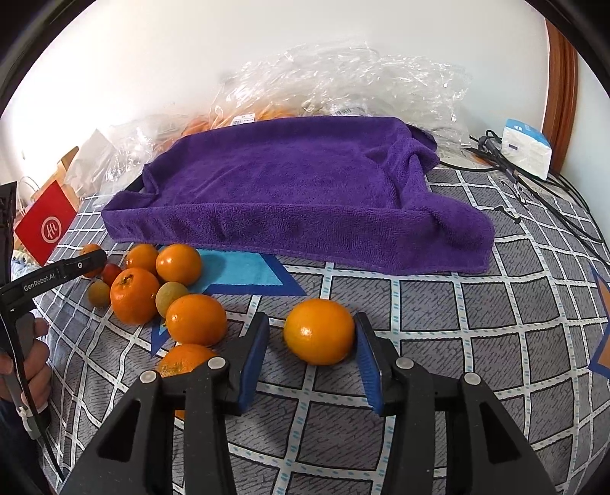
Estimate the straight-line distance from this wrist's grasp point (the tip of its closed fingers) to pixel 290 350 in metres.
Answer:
0.02

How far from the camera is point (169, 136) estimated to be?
1.090ft

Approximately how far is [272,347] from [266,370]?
0.01 metres

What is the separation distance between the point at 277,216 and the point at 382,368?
105 millimetres

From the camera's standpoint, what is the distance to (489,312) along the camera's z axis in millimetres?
110

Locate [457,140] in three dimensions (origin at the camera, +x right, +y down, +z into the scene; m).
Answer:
(0.218, -0.176, 0.264)

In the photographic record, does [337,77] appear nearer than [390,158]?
No

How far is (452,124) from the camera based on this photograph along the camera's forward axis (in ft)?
0.90

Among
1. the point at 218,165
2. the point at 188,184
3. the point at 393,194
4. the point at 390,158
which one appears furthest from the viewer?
the point at 218,165

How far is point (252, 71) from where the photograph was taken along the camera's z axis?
0.30 metres

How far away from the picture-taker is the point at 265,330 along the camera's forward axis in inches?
4.25

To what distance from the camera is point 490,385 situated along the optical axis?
8.3 centimetres

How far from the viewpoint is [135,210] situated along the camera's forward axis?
0.564ft

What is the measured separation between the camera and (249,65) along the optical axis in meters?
0.29

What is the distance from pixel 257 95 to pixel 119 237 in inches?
12.95

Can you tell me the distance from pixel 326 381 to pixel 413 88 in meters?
0.39

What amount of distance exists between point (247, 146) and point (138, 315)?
266 mm

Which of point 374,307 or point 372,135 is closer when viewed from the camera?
point 374,307

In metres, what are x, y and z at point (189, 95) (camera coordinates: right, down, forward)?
(-0.281, -0.382, 0.396)

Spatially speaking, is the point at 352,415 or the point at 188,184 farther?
the point at 188,184

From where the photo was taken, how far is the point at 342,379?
0.10 metres

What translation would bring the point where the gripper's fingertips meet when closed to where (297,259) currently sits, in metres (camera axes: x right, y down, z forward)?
(-0.009, -0.036, 0.031)

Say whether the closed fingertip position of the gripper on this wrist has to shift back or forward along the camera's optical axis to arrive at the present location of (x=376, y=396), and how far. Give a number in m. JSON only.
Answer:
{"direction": "back", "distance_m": 0.061}

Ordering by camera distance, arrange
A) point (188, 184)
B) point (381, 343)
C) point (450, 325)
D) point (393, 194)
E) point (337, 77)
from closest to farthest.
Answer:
point (381, 343) → point (450, 325) → point (393, 194) → point (188, 184) → point (337, 77)

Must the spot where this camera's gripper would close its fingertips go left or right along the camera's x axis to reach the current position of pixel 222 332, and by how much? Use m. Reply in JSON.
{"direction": "left", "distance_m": 0.049}

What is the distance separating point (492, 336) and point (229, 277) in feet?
0.58

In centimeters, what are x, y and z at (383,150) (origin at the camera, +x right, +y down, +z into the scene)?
(8.2, -12.1, 23.2)
